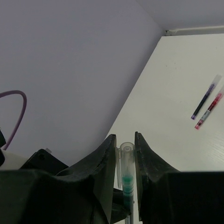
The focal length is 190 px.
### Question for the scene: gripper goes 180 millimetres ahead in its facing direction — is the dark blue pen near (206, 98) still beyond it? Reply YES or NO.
YES

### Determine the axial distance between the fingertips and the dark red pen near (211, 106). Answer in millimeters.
238 millimetres

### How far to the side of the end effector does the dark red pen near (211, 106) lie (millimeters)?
right: 211 millimetres

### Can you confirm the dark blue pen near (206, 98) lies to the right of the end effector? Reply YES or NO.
YES

